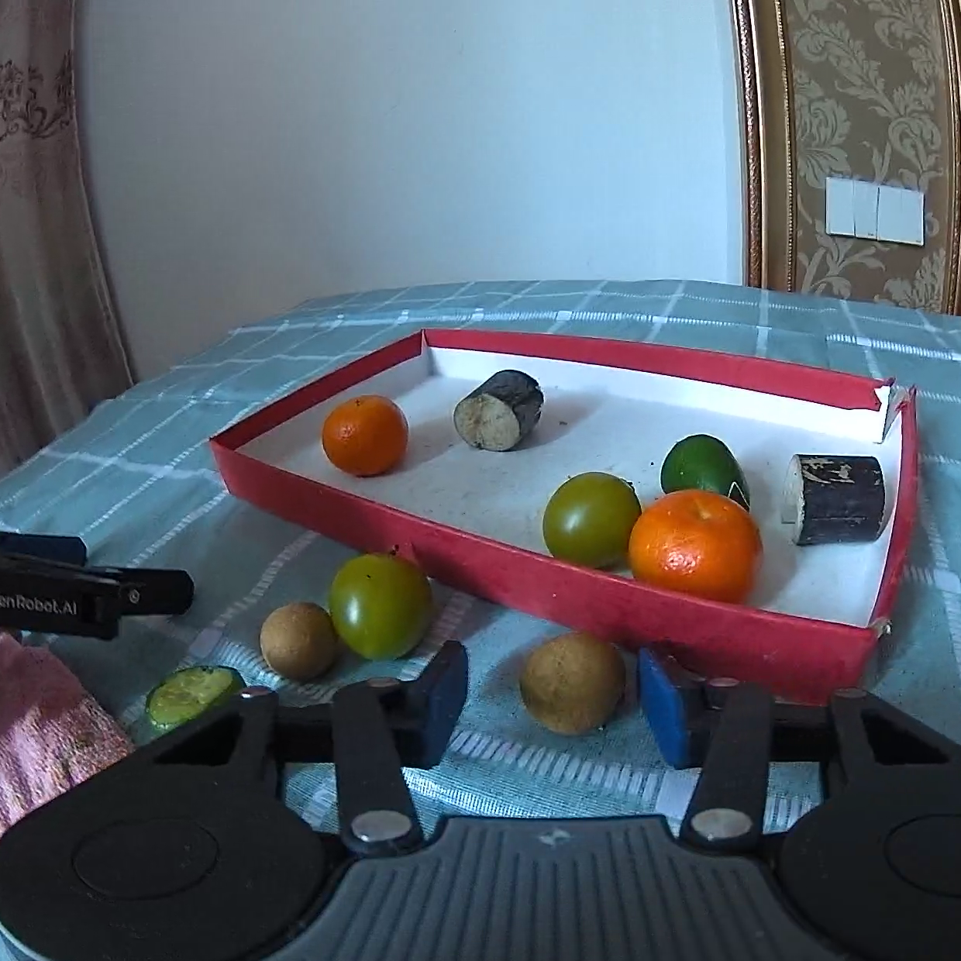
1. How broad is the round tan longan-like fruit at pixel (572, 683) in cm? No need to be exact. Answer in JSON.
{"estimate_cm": 3}
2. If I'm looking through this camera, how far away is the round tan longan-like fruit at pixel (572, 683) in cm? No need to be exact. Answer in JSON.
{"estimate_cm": 15}
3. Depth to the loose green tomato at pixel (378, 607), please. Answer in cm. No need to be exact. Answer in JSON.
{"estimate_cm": 17}
